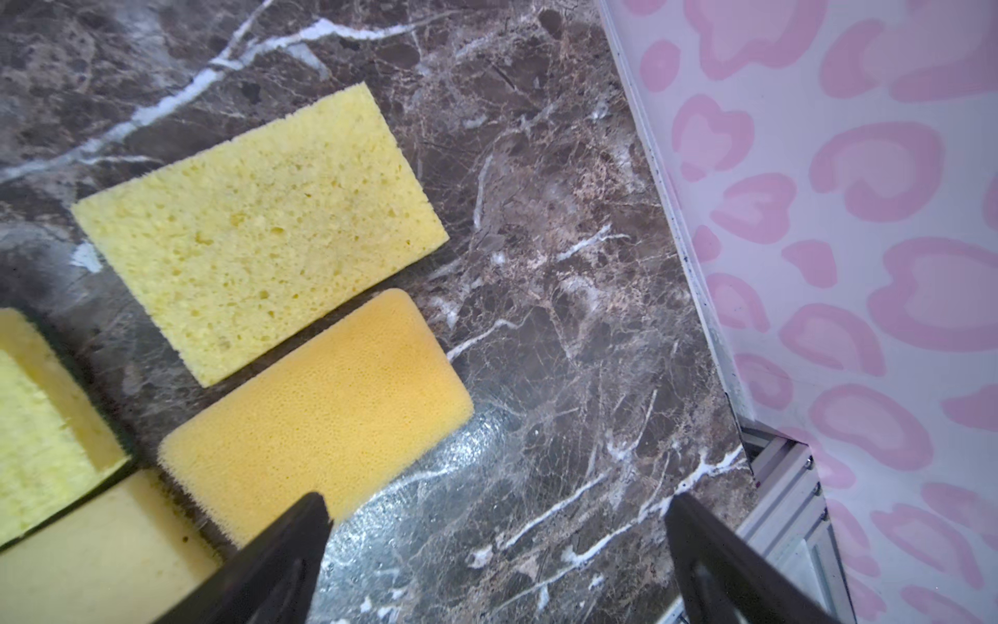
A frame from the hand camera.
1. How far does the hand need to go straight ahead to be even with the orange sponge seen at 318,411? [centimeters]
approximately 5.2cm
2. The gripper tips — how far from the pale yellow sponge seen at 259,232? [centimeters]
approximately 14.4cm
3. Is the gripper to the left of the orange sponge seen at 318,411 in the image? Return a boolean.
false
